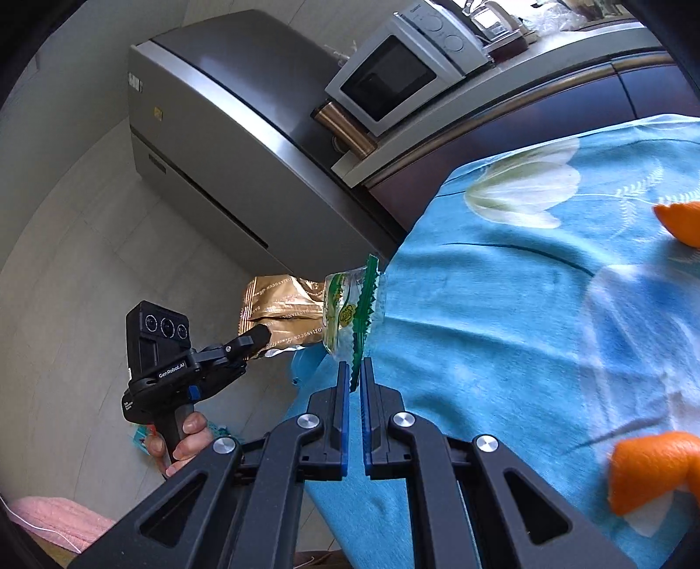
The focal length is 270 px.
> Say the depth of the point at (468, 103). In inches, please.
13.7 inches
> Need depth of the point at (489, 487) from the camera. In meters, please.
0.048 meters
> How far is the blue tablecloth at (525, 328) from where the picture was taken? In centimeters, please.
12.6 centimeters
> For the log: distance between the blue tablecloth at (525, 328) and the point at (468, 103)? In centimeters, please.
44.7 centimeters
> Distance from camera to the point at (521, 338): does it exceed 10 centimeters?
yes
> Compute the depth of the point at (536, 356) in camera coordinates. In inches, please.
4.4 inches
